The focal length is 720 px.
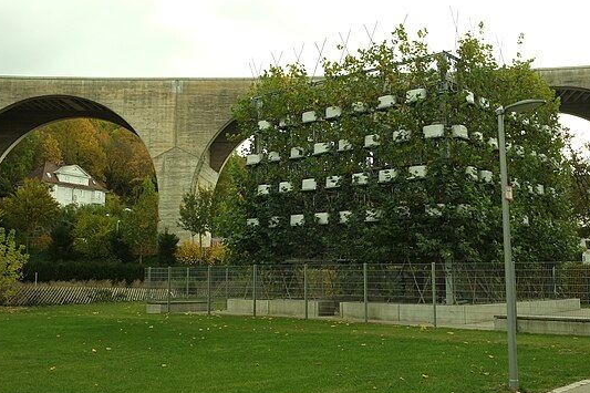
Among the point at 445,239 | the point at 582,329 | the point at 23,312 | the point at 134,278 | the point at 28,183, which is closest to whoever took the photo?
the point at 582,329

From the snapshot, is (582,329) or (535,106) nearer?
(535,106)

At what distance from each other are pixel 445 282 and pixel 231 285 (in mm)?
8731

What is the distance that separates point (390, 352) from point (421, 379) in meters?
3.43

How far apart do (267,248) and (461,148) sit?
29.6 ft

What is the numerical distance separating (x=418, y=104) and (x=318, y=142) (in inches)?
211

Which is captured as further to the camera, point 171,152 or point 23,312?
point 171,152

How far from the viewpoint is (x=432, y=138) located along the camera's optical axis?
24.5 metres

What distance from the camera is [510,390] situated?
9.94m

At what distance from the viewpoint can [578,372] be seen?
38.4 feet

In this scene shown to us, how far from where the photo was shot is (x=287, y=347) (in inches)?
605

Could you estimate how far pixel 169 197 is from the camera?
5088 centimetres

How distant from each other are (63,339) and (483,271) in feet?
38.6

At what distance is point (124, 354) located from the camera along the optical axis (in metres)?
14.0

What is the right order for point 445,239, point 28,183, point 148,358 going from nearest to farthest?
1. point 148,358
2. point 445,239
3. point 28,183

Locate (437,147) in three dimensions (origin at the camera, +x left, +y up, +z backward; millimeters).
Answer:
(-4829, 1652, -24417)

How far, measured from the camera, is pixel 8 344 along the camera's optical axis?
52.0 ft

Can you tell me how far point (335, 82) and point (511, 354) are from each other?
19.5 meters

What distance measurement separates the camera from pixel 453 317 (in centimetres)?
2139

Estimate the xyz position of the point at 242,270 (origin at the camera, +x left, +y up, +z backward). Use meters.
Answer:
(1.94, -2.76, -27.00)

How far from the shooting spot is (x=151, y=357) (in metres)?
13.6

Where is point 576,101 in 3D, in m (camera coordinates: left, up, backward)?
(-19.75, 6.70, -50.69)
